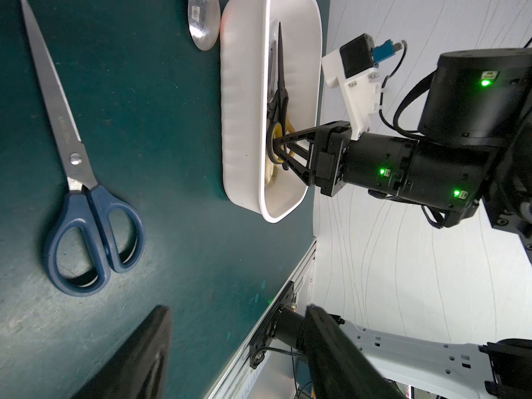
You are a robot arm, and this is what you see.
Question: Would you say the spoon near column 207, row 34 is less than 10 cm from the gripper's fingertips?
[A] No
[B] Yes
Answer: [A]

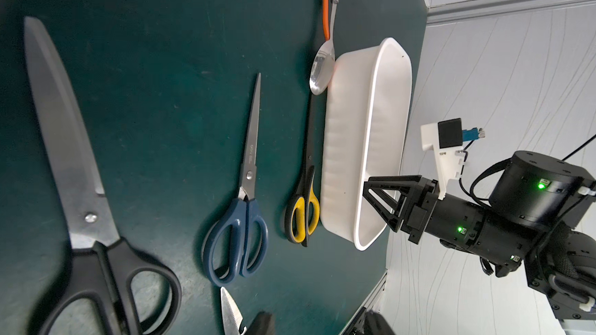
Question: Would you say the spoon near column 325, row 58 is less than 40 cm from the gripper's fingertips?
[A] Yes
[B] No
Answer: [A]

